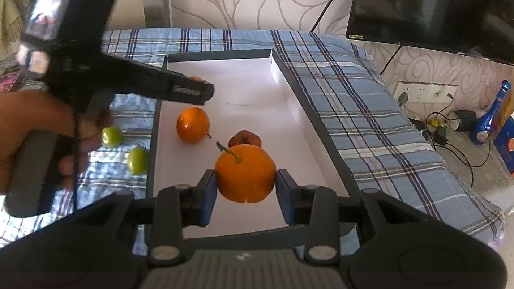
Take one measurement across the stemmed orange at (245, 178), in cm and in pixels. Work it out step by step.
Real size ≈ 3.2 cm
Endpoints: (245, 144), (245, 203)
Size in pixels = 203 − 144 = 59 px
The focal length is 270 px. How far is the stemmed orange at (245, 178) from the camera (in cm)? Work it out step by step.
Distance = focal length × real size ÷ size in pixels = 270 × 3.2 ÷ 59 = 14.6 cm
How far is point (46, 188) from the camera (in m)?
0.145
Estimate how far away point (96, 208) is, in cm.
7.1
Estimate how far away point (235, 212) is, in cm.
23.4
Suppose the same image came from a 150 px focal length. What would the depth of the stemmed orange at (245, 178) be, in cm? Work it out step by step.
Distance = focal length × real size ÷ size in pixels = 150 × 3.2 ÷ 59 = 8.1 cm
